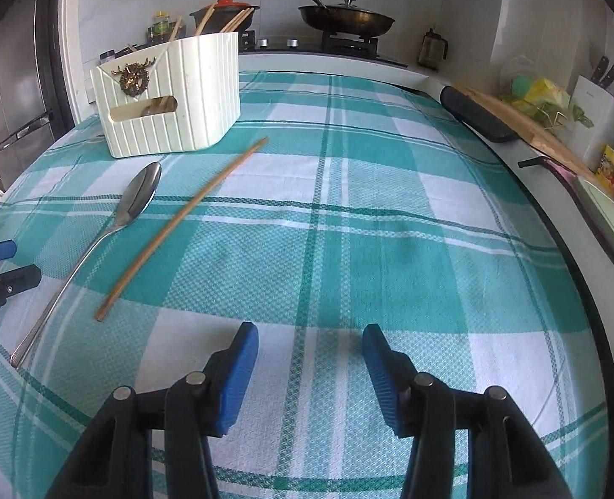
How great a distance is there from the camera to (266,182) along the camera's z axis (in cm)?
21.0

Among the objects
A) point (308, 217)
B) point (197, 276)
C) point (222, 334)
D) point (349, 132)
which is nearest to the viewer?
point (222, 334)

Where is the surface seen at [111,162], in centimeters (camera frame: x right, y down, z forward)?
(-24.0, -11.0, 24.0)

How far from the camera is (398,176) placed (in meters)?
0.231

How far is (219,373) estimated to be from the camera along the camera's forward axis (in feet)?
0.252

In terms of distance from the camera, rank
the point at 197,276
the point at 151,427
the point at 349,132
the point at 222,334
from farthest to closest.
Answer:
the point at 349,132, the point at 197,276, the point at 222,334, the point at 151,427

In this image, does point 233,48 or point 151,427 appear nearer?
point 151,427

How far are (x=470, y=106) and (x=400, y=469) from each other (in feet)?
1.679

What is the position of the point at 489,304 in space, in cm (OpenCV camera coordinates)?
(12.1, 3.5, 14.0)

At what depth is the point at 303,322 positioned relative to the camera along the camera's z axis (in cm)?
12.9

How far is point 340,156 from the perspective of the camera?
24.8 centimetres

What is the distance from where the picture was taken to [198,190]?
20.0 cm

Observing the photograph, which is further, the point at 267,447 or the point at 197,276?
the point at 197,276

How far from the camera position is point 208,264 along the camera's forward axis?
0.494 ft

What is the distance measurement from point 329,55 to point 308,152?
50.3cm

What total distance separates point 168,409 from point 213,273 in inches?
3.80

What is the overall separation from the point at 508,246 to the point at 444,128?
282 mm

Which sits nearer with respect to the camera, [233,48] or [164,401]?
[164,401]

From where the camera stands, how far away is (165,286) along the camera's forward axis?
5.41 inches

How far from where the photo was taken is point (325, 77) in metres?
0.517

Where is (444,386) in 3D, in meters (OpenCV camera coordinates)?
(0.044, 0.043, 0.066)

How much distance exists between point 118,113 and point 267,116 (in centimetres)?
19.7

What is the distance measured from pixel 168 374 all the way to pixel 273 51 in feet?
2.513
